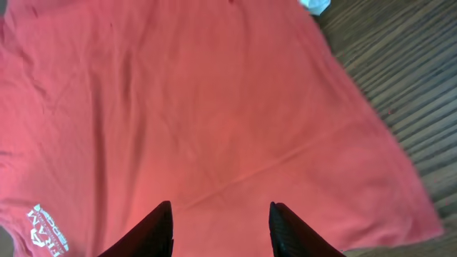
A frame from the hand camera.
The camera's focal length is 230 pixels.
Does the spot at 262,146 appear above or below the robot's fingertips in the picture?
Above.

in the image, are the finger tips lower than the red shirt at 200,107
Yes.

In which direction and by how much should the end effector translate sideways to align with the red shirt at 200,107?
2.8 cm to the left.

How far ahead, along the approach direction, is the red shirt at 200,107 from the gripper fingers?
Approx. 15.9 cm.

